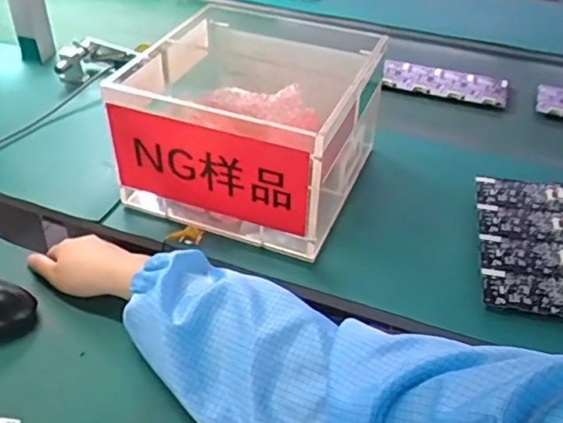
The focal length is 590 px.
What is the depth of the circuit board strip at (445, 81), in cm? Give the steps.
Endpoints: (383, 73), (508, 94)
Physical span: about 21.9 cm
Span in the image = sqrt((508 - 383)^2 + (94 - 73)^2) = 127 px
Depth = focal length * physical span / span in the image = 590 * 21.9 / 127 = 101.7 cm
